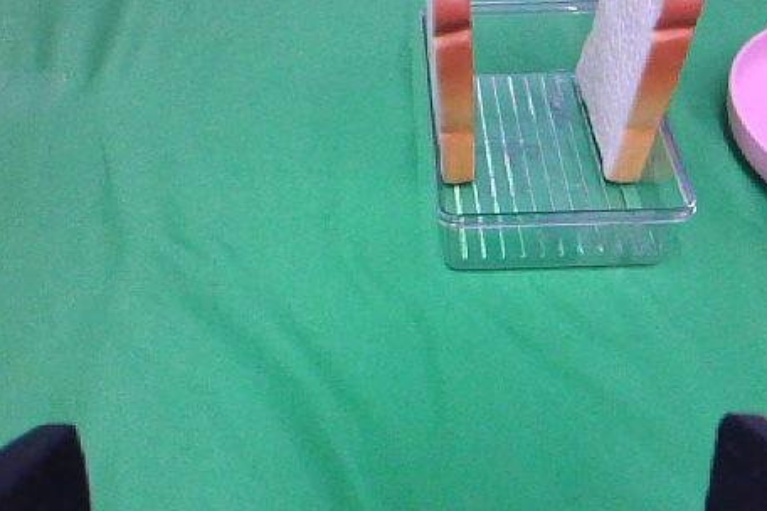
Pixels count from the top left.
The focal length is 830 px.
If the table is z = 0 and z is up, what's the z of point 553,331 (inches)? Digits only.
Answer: 0.0
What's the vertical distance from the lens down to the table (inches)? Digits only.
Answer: 14.1
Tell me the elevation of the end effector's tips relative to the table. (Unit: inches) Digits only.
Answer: 9.6
